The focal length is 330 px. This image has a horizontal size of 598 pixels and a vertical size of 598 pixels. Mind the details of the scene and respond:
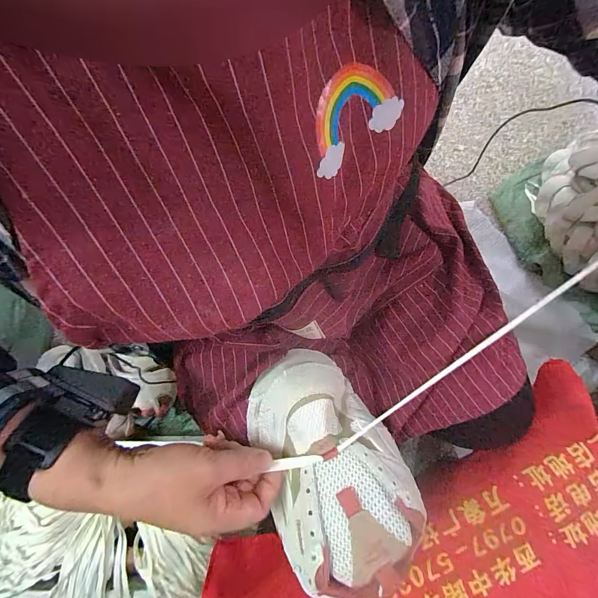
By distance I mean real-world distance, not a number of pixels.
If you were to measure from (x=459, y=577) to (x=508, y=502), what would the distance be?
0.282 feet

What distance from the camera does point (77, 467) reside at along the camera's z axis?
23.6 centimetres

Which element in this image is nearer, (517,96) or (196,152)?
(196,152)

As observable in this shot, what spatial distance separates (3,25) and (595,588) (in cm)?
56.0

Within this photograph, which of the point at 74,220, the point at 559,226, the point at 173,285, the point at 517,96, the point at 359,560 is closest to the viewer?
the point at 74,220

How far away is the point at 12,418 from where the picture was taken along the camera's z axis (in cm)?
23.2

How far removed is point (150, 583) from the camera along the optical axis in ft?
1.80

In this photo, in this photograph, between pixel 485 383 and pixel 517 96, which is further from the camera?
pixel 517 96

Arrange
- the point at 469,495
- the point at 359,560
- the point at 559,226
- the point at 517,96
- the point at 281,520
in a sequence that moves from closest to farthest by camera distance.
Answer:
the point at 359,560
the point at 281,520
the point at 469,495
the point at 559,226
the point at 517,96

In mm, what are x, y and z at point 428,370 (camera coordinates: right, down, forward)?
(135, 75, 340)

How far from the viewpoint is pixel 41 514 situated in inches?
22.67

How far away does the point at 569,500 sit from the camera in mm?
326

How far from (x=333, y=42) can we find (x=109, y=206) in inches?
5.09

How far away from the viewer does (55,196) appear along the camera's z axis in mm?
142

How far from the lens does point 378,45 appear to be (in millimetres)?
158

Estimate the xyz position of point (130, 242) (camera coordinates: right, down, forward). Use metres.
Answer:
(-0.084, -0.029, 0.165)

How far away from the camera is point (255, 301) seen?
0.657 ft

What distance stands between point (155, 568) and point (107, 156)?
658mm

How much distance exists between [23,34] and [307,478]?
1.091ft

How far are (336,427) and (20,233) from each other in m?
0.28

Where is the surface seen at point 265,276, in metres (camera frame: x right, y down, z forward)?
(-0.020, -0.014, 0.195)

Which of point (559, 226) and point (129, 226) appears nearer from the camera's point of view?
point (129, 226)

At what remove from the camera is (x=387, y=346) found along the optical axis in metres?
0.37
